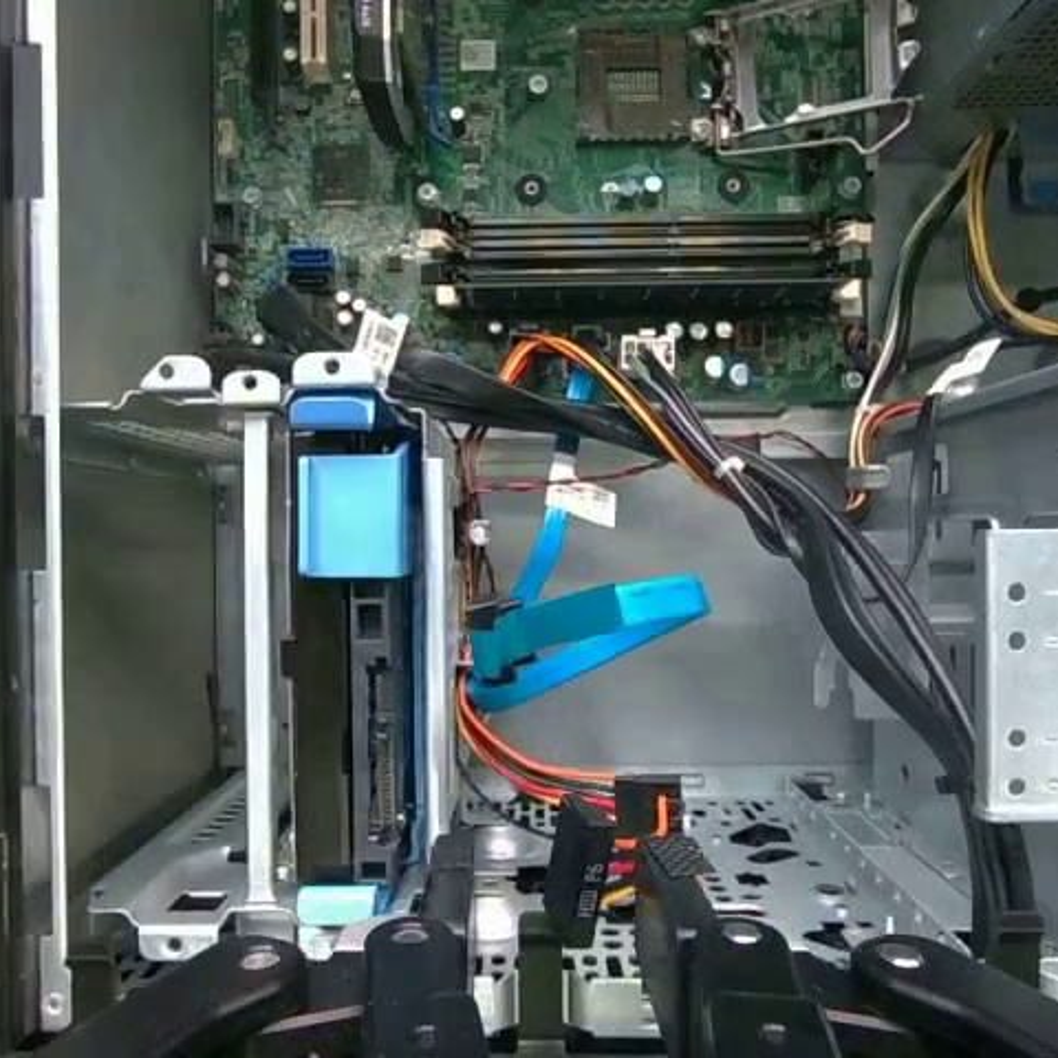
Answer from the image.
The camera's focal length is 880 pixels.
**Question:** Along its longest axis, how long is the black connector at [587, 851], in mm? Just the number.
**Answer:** 28

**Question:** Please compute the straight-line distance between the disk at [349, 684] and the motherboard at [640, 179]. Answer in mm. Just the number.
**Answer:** 228

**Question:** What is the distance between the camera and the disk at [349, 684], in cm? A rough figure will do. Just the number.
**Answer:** 19

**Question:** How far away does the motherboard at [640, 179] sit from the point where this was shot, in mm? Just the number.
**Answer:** 324

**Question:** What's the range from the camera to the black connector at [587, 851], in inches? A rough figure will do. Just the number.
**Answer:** 7

